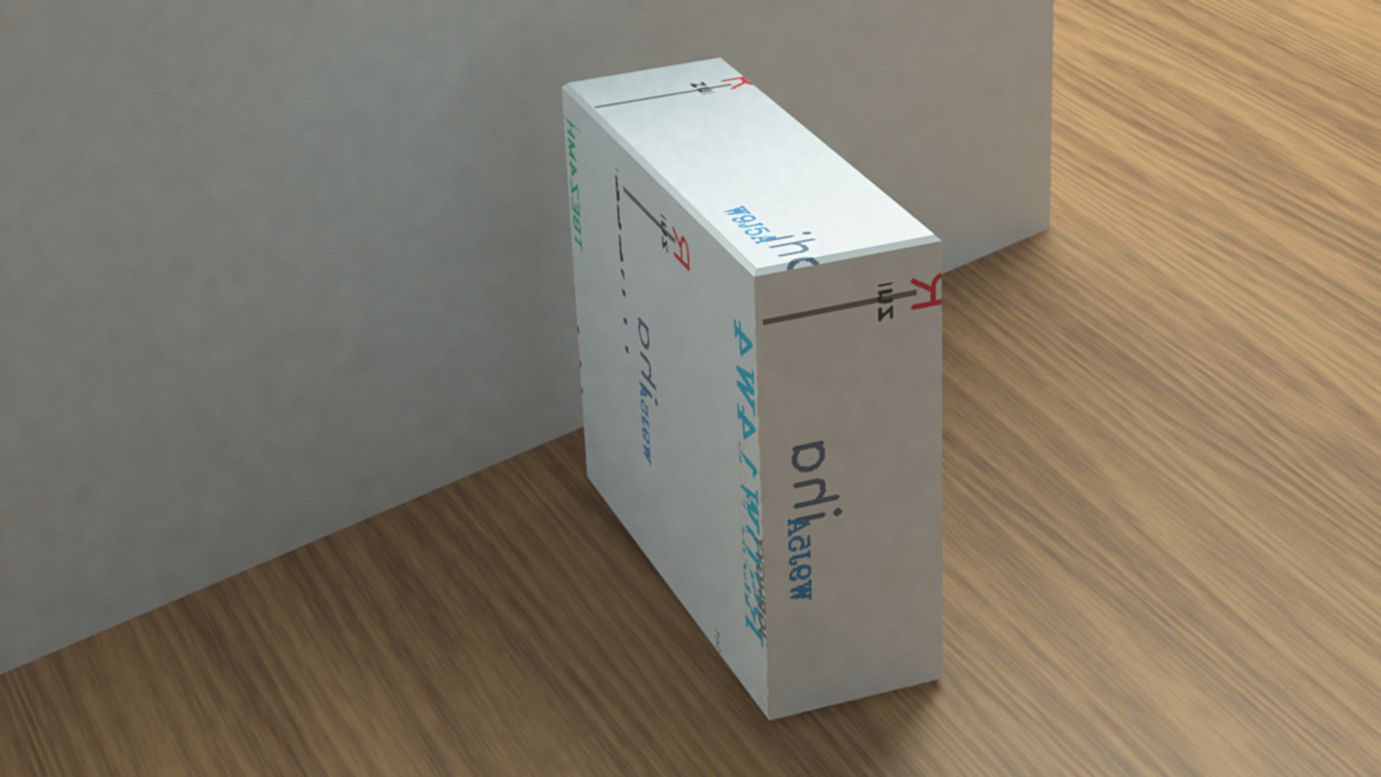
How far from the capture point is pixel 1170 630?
421 millimetres

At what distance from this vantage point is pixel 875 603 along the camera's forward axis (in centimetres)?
40.0

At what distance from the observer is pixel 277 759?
1.310 feet

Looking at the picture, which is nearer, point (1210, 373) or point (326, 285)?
point (326, 285)

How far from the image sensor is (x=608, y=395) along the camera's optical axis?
45.0cm

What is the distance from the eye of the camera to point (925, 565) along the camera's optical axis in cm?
40.0

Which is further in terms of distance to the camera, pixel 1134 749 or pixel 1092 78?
pixel 1092 78

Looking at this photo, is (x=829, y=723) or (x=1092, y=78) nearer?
(x=829, y=723)

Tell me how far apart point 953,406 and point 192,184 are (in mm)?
147

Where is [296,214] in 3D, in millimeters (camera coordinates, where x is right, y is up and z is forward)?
(-62, 27, 434)

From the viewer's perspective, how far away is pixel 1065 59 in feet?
2.146

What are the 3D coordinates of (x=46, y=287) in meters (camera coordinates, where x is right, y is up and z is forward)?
(-0.095, 0.015, 0.408)

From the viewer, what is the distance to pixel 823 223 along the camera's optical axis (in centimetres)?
38.4

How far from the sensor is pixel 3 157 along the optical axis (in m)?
0.396

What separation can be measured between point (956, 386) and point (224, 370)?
0.138 m

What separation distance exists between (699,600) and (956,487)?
62 millimetres

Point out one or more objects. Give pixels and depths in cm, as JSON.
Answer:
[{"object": "box", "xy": [761, 381], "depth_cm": 37.8}]

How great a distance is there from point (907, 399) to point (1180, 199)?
204 millimetres
